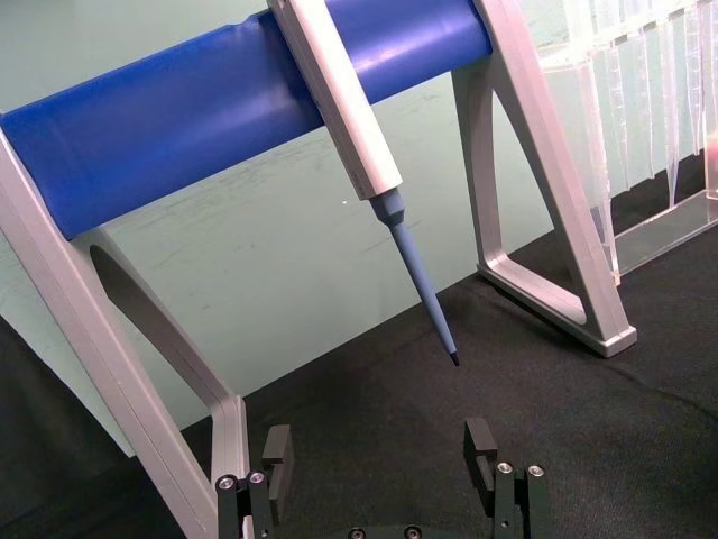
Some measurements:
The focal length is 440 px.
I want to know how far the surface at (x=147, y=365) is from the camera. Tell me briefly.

Depth: 26.4 inches.

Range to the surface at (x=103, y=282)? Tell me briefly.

The depth is 11.4 inches.

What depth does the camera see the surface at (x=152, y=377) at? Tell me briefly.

That's 26.7 inches.

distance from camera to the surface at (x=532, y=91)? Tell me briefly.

Somewhere near 10.3 inches.

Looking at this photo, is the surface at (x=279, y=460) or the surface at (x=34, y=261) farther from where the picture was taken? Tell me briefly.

The surface at (x=34, y=261), I'd say.

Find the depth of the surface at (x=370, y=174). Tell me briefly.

I'd say 9.0 inches.

